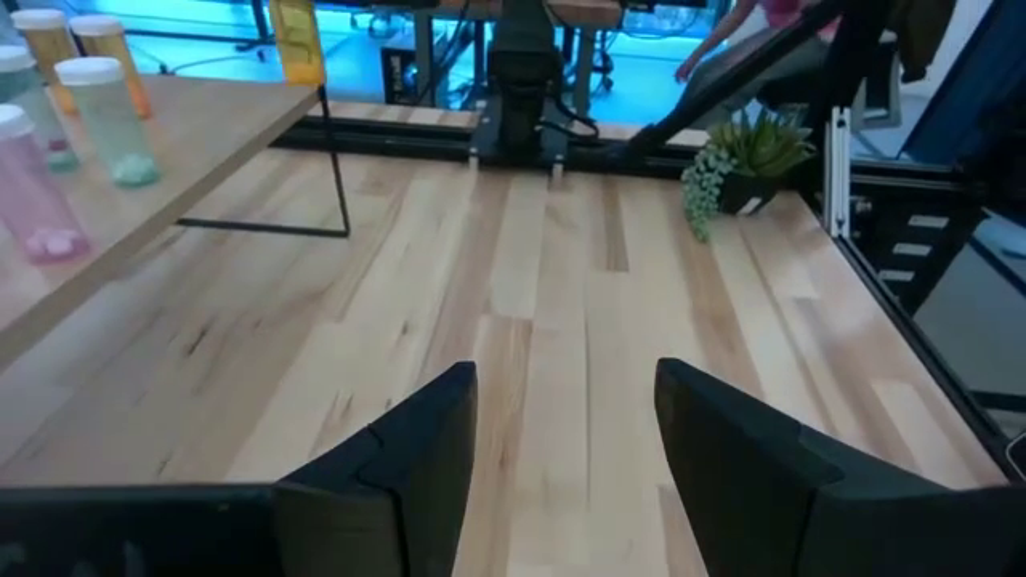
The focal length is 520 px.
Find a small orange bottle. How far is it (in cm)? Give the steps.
Location: (294, 50)
Endpoints: (278, 45), (317, 38)
Size in pixels = sqrt((317 - 278)**2 + (45 - 38)**2) = 40 px
True size ~ 2.1 cm
Distance from the camera = focal length * true size / size in pixels = 520 * 2.1 / 40 = 27.3 cm
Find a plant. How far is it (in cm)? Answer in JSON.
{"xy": [760, 149], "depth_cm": 54.6}
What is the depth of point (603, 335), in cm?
43.3
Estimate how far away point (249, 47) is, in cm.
357.8
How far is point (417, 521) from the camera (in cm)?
6.5
